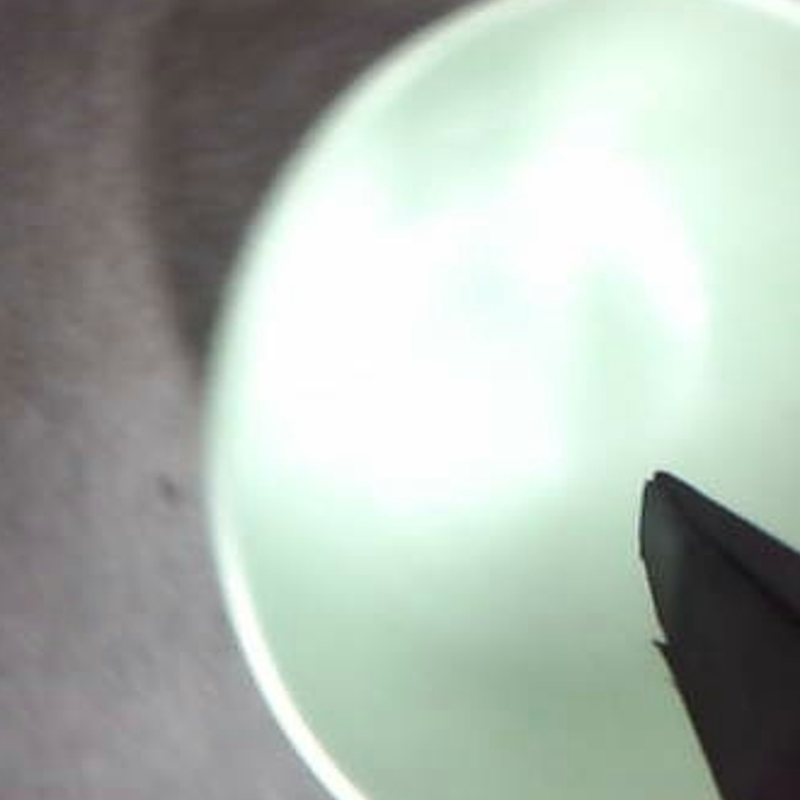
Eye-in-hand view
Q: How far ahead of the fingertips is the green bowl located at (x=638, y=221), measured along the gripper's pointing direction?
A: Around 85 mm
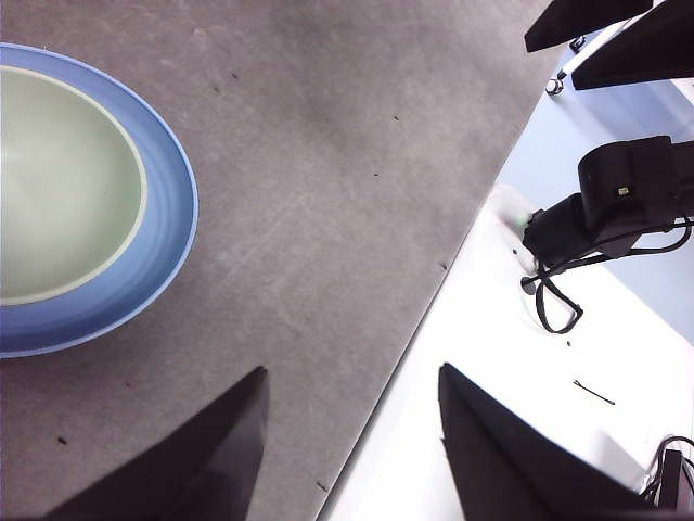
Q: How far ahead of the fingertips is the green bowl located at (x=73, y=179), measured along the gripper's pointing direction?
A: Around 214 mm
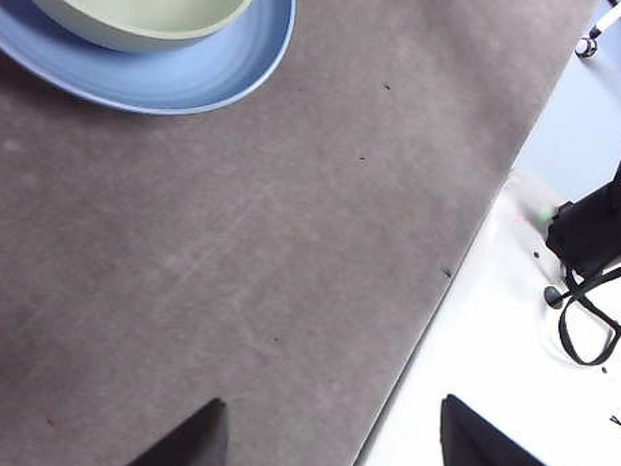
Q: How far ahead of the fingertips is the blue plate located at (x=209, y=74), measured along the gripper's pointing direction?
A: Around 325 mm
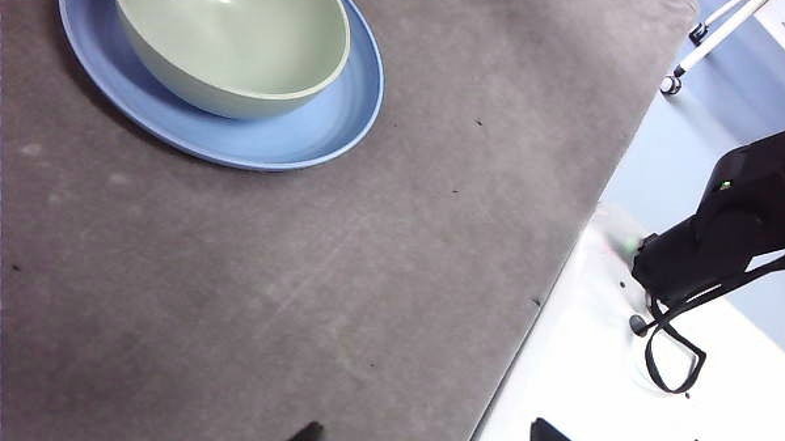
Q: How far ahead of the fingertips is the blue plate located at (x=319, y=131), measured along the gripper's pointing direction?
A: Around 318 mm
